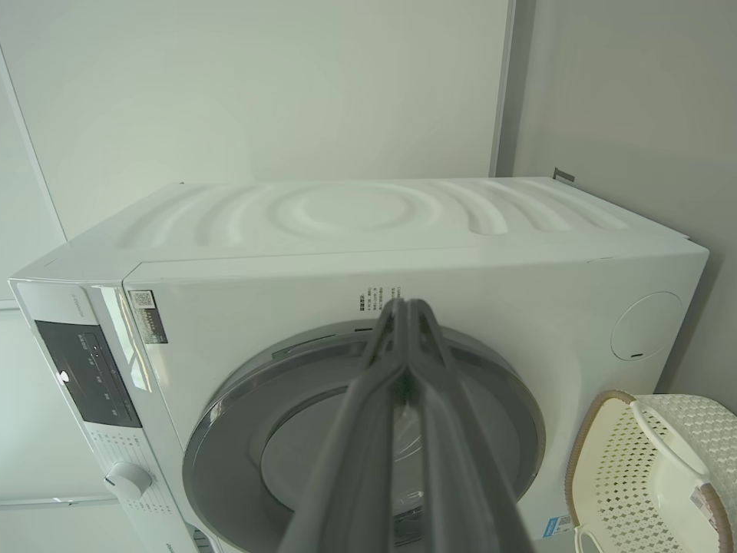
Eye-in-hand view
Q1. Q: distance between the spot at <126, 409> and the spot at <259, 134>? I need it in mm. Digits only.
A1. 624

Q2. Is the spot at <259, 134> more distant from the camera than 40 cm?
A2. yes

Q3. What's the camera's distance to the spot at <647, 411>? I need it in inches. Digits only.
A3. 15.7

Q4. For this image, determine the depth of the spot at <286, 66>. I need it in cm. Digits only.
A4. 79.6

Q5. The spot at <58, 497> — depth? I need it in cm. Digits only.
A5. 116.7

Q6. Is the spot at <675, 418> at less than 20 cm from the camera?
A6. no

